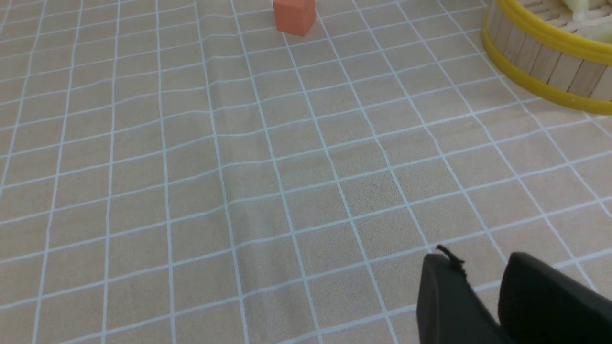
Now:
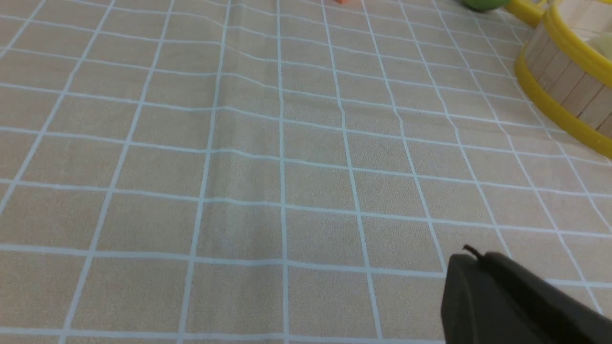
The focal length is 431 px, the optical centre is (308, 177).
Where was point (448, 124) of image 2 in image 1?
[428, 136]
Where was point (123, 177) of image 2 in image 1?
[177, 298]
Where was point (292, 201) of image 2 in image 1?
[311, 271]
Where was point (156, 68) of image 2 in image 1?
[168, 181]
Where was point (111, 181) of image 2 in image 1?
[170, 307]
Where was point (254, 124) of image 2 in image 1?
[261, 207]
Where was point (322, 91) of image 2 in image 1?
[310, 147]
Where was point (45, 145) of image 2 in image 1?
[112, 292]
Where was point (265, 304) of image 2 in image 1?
out of view
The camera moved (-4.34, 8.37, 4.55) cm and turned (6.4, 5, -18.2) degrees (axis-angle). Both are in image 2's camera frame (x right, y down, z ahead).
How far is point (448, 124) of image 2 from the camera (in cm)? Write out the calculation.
Same point in image 1: (428, 136)
Lens distortion: small
With the camera's turn undone = (428, 136) rotated by (-6.4, -5, 18.2) degrees = (388, 217)
Disparity in y = 217 − 124 = 93 px
Pixels from centre = 217 − 177 = 40 px
Depth = (focal length × move down − pixels from centre × move ahead) / disparity = (431 × 8.37 − 40 × 4.55) / 93 = (3607.47 − 182) / 93 = 3425.47 / 93 = 36.8 cm
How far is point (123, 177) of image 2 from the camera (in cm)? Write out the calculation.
Same point in image 1: (177, 298)
Lens distortion: small
With the camera's turn undone = (177, 298) rotated by (-6.4, -5, 18.2) degrees = (88, 299)
Disparity in y = 299 − 177 = 122 px
Pixels from centre = 299 − 177 = 122 px
Depth = (focal length × move down − pixels from centre × move ahead) / disparity = (431 × 8.37 − 122 × 4.55) / 122 = (3607.47 − 555.1) / 122 = 3052.37 / 122 = 25.0 cm
